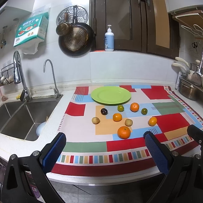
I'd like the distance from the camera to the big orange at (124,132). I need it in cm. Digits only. 26.8
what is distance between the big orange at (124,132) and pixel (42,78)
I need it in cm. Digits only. 66.3
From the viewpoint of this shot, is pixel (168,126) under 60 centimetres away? yes
